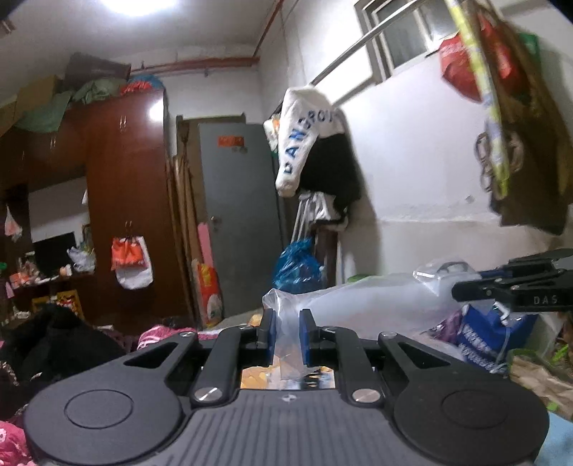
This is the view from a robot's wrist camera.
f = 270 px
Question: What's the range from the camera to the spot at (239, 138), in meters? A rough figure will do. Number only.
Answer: 2.49

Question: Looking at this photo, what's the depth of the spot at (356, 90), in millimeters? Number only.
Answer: 1202

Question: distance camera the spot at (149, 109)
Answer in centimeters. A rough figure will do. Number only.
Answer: 187

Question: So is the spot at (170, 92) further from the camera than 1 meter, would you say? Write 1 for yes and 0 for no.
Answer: 1

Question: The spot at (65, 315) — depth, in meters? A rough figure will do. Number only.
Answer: 0.89

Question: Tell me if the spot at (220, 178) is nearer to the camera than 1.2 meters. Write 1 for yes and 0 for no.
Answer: 0

